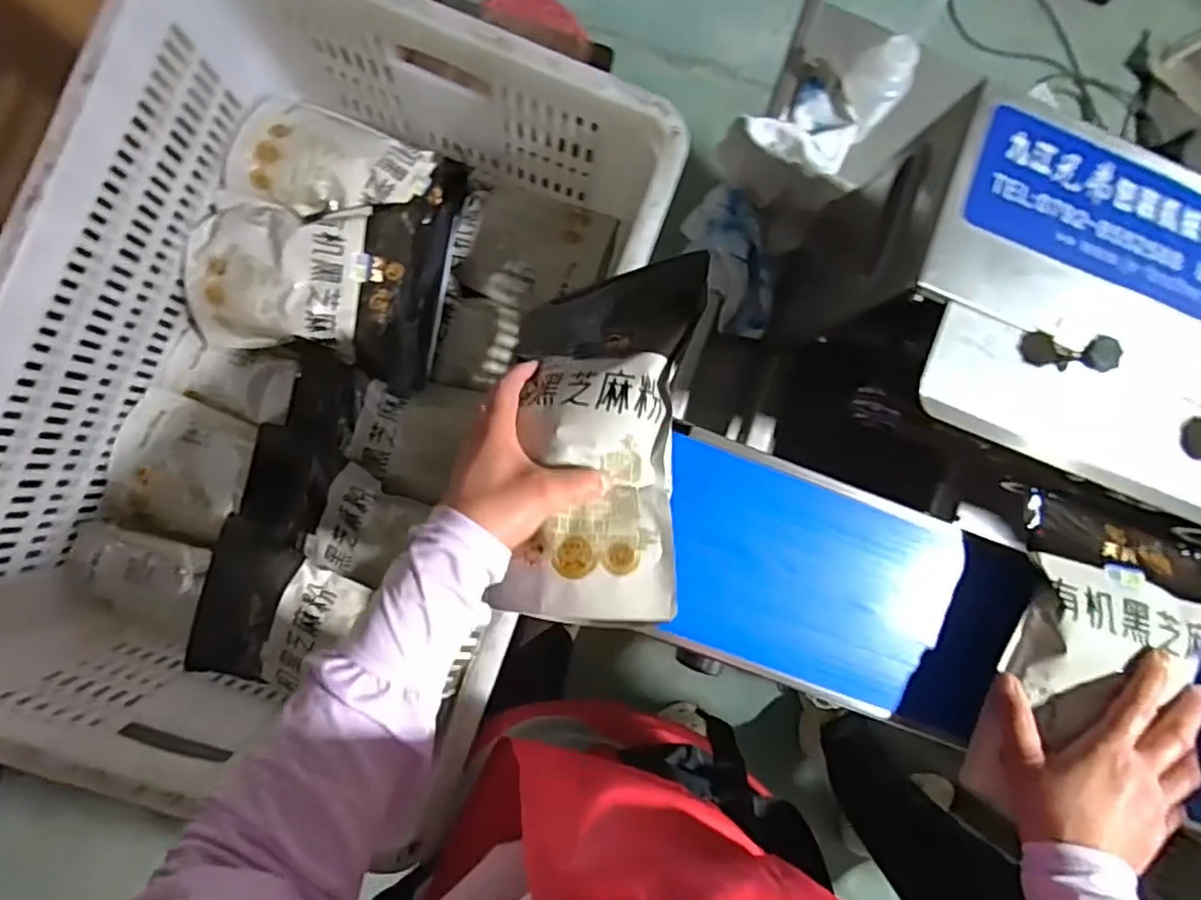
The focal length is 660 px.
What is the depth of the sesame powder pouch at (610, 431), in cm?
42.1
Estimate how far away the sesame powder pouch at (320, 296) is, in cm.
64.3
